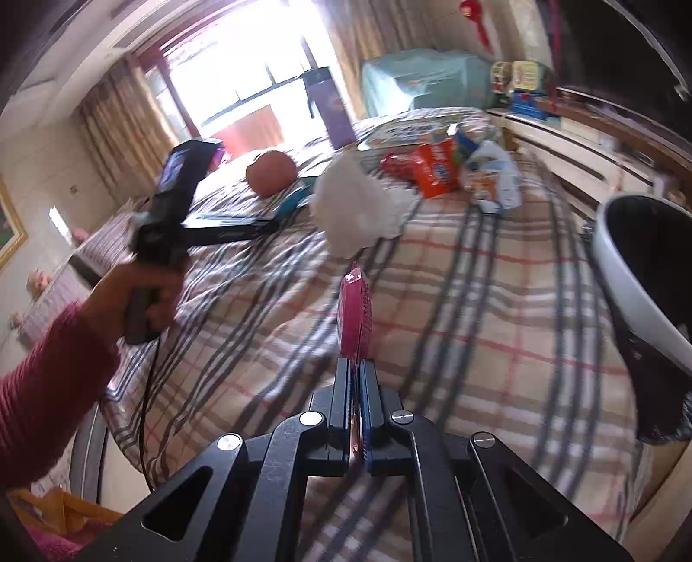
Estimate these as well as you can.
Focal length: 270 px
[request] How far does the camera sit from the spot at x=246, y=295?
[reply] 23.5 centimeters, roughly.
[request] How far is it from the spot at x=187, y=229 over to the spot at x=484, y=418?
[reply] Just about 25.8 centimeters.
[request] What distance is the spot at x=211, y=121 from the camera at?
[reply] Maybe 281.2 centimeters.
[request] Is the spot at x=377, y=426 nearer than 17 centimeters to the camera or not?
[reply] Yes.
[request] Please compare the spot at x=438, y=91 and the spot at x=437, y=202 and say which is nearer to the camera.
[reply] The closer one is the spot at x=437, y=202.
[request] Which sits closer to the camera, the spot at x=484, y=418 or the spot at x=187, y=229, in this frame?
[reply] Looks like the spot at x=484, y=418.
